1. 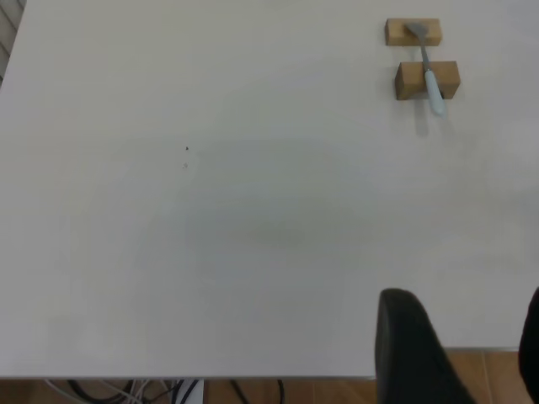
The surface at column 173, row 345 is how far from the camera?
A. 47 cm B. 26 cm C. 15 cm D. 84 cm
A
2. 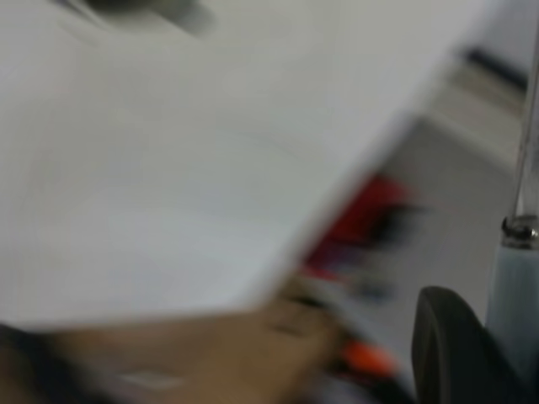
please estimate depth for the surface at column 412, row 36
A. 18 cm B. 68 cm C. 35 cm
B
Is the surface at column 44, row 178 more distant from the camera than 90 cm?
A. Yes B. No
B
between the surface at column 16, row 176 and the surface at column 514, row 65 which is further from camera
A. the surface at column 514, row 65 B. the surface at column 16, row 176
A
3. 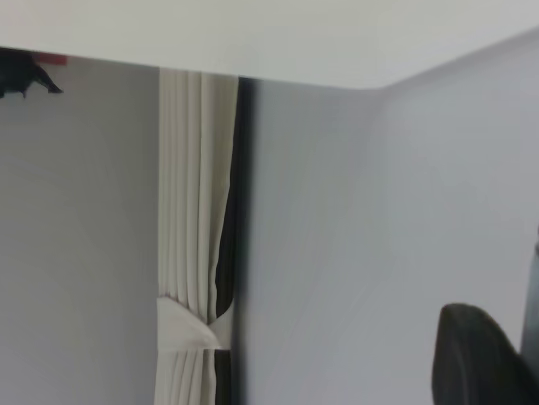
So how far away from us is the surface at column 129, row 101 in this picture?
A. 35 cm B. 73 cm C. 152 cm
C
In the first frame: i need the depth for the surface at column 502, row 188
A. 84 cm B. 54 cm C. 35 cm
B
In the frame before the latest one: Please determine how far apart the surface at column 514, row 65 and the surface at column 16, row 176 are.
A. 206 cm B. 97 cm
B
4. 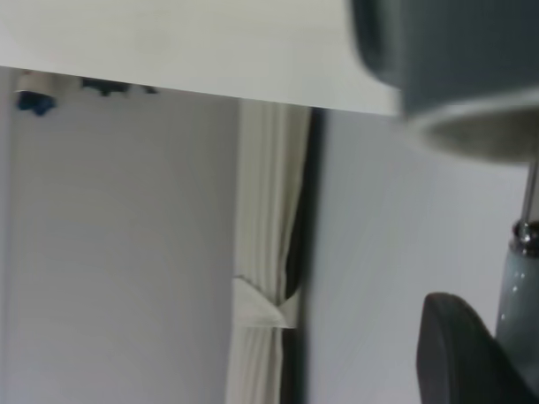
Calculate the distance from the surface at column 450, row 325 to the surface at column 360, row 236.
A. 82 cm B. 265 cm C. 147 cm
A
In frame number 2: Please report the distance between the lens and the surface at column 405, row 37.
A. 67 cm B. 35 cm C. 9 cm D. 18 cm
A
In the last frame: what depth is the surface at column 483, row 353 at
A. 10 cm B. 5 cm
A
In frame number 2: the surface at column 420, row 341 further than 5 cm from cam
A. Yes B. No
A
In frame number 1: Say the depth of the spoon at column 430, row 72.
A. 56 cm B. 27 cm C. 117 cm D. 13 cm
A
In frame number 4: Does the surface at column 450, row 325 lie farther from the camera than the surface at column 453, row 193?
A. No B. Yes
A
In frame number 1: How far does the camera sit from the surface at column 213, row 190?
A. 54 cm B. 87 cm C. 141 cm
A
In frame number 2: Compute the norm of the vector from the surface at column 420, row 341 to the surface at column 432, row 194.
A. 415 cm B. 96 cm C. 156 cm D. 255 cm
C
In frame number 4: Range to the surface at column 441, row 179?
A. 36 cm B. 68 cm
B
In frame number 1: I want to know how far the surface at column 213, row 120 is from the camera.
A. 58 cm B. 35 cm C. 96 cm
A
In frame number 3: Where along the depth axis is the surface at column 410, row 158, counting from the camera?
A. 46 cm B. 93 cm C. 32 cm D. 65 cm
D
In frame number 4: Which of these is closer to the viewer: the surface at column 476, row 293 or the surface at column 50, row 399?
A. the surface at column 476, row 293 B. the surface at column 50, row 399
A
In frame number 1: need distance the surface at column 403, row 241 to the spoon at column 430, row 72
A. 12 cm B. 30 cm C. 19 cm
C
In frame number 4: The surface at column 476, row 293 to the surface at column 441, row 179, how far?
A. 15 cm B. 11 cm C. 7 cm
A
